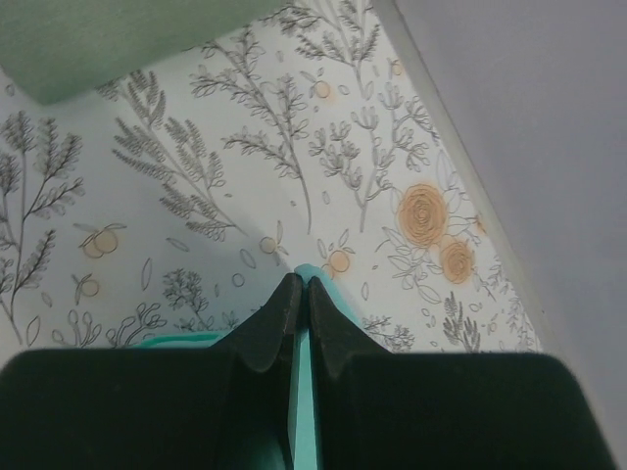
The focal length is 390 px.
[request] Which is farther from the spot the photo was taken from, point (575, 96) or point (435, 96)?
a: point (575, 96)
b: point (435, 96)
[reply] b: point (435, 96)
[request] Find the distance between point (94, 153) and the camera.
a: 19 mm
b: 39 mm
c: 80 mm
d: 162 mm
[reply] d: 162 mm
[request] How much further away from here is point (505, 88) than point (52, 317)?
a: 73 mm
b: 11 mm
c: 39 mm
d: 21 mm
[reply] a: 73 mm
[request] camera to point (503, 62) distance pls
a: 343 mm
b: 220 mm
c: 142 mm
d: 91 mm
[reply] b: 220 mm
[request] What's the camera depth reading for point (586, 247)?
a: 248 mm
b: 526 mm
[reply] a: 248 mm
